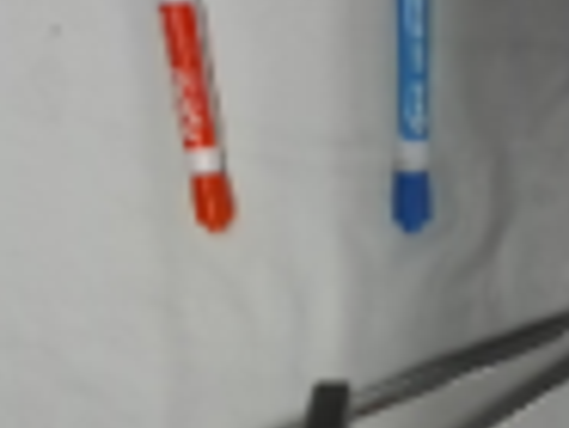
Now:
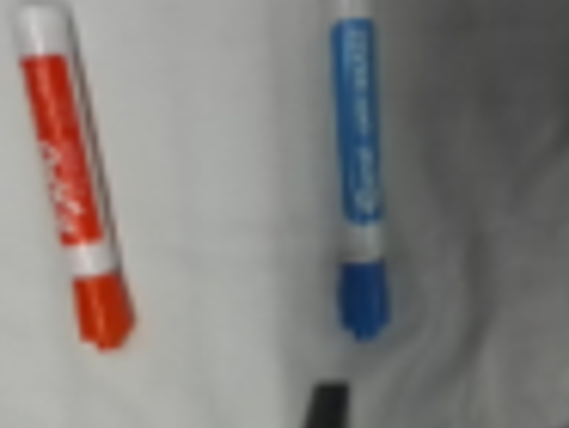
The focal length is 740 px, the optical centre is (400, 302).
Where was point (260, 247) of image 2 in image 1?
[333, 157]
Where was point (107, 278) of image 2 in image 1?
[217, 176]
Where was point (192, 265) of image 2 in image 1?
[281, 170]
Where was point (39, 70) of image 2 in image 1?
[173, 13]
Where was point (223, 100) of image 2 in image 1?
[311, 41]
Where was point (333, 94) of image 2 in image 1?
[396, 39]
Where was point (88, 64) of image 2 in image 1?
[209, 9]
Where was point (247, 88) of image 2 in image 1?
[330, 32]
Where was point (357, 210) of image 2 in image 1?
[410, 131]
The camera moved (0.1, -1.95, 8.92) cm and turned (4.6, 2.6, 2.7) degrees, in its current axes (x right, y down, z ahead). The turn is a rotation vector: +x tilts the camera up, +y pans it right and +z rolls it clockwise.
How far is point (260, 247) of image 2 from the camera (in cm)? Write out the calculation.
Match in image 1: (333, 157)
Lens distortion: small
Corrected for the turn = (333, 157) rotated by (-4.6, -2.6, -2.7) degrees = (295, 221)
Shift in x = 295 - 260 = 35 px
Pixels from centre = 295 - 400 = -105 px
Depth = (focal length * move right - pixels from centre * move ahead) / shift = (740 * 0.1 - (-105) * 8.92) / 35 = (74 - (-936.6)) / 35 = 1010.6 / 35 = 28.9 cm
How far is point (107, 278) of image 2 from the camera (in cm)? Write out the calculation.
Match in image 1: (217, 176)
Lens distortion: small
Corrected for the turn = (217, 176) rotated by (-4.6, -2.6, -2.7) degrees = (179, 245)
Shift in x = 179 - 107 = 72 px
Pixels from centre = 179 - 400 = -221 px
Depth = (focal length * move right - pixels from centre * move ahead) / shift = (740 * 0.1 - (-221) * 8.92) / 72 = (74 - (-1971.32)) / 72 = 2045.32 / 72 = 28.4 cm
